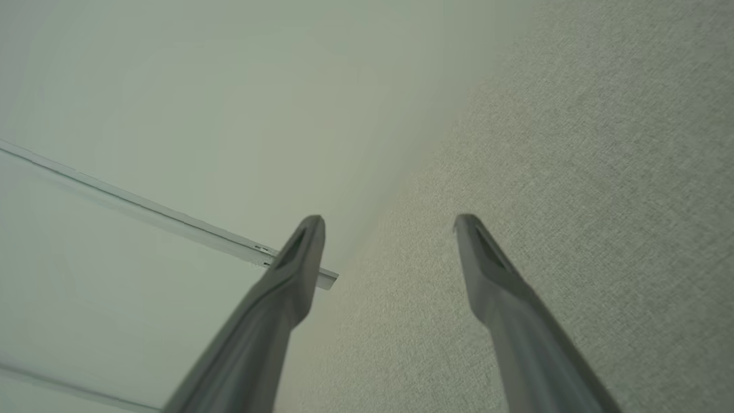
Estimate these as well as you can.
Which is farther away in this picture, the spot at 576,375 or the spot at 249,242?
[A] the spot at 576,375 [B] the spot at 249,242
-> B
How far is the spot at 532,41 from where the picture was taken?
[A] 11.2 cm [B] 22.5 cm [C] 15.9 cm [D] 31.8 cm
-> D
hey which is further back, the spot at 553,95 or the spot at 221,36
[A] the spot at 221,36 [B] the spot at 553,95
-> A
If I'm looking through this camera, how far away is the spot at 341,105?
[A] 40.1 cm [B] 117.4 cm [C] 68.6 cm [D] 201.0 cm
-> C
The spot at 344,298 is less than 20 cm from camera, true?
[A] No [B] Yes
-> A
